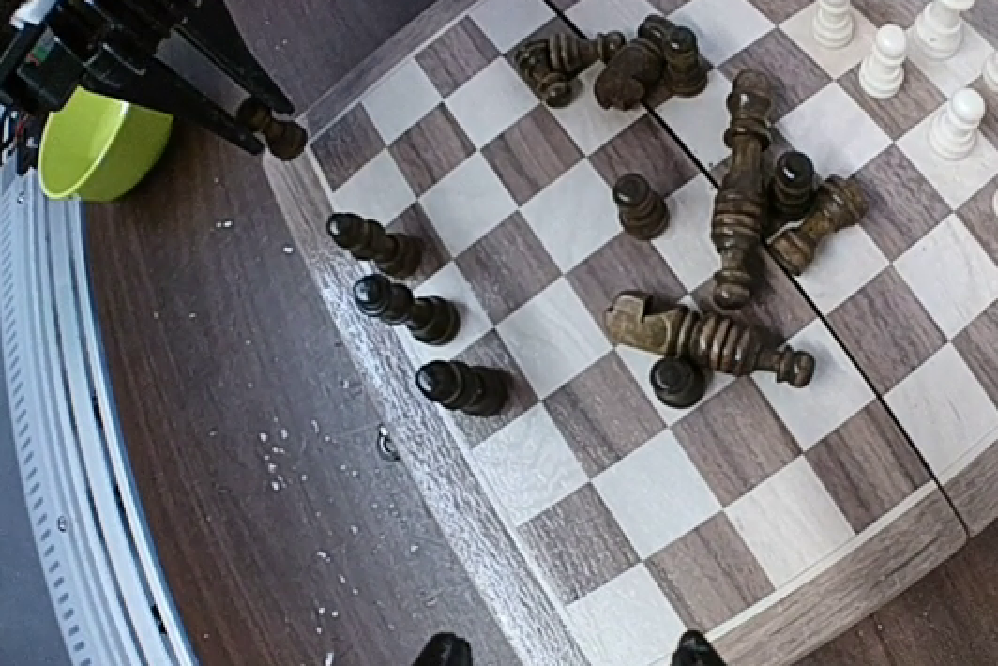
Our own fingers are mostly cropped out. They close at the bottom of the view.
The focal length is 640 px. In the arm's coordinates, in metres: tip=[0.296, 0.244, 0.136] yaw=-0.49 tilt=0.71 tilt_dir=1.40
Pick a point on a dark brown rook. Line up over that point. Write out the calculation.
Dark brown rook: pixel (841, 203)
Going straight down, the gripper lands at: (653, 572)
Error right in the picture ≈ 0.065 m
Error up in the picture ≈ 0.105 m
Picture right, in the arm's axes = (cos(yaw), sin(yaw)) = (cos(-0.49), sin(-0.49)) = (0.882, -0.471)
Picture up, in the arm's axes = (-sin(yaw), cos(yaw)) = (0.471, 0.882)
Move = error right · picture right + error up · picture up = 0.065 · (0.882, -0.471) + 0.105 · (0.471, 0.882) = (0.107, 0.062) m
Target = tip + move = (0.296, 0.244) + (0.107, 0.062) = (0.403, 0.306) m
Length of the move = √(0.107² + 0.062²) = 0.124 m
Lined up already (within 0.02 m)? 0.124 ≥ 0.02, so no
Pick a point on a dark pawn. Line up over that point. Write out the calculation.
Dark pawn: pixel (462, 389)
Going straight down, the gripper lands at: (653, 572)
Error right in the picture ≈ -0.050 m
Error up in the picture ≈ 0.057 m
Picture right, in the arm's axes = (cos(yaw), sin(yaw)) = (cos(-0.49), sin(-0.49)) = (0.882, -0.471)
Picture up, in the arm's axes = (-sin(yaw), cos(yaw)) = (0.471, 0.882)
Move = error right · picture right + error up · picture up = -0.050 · (0.882, -0.471) + 0.057 · (0.471, 0.882) = (-0.017, 0.074) m
Target = tip + move = (0.296, 0.244) + (-0.017, 0.074) = (0.279, 0.318) m
Length of the move = √((-0.017)² + 0.074²) = 0.076 m
Lined up already (within 0.02 m)? 0.076 ≥ 0.02, so no
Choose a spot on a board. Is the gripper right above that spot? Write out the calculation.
Board: pixel (612, 520)
Going straight down, the gripper lands at: (653, 572)
Error right in the picture ≈ -0.013 m
Error up in the picture ≈ 0.017 m
Picture right, in the arm's axes = (cos(yaw), sin(yaw)) = (cos(-0.49), sin(-0.49)) = (0.882, -0.471)
Picture up, in the arm's axes = (-sin(yaw), cos(yaw)) = (0.471, 0.882)
Move = error right · picture right + error up · picture up = -0.013 · (0.882, -0.471) + 0.017 · (0.471, 0.882) = (-0.003, 0.021) m
Target = tip + move = (0.296, 0.244) + (-0.003, 0.021) = (0.293, 0.265) m
Length of the move = √((-0.003)² + 0.021²) = 0.021 m
Lined up (within 0.02 m)? 0.021 ≥ 0.02, so no
